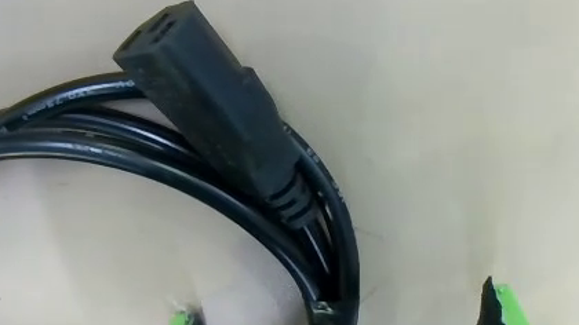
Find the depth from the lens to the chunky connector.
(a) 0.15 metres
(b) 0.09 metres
(b) 0.09 metres
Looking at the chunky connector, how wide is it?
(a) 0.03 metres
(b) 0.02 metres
(b) 0.02 metres
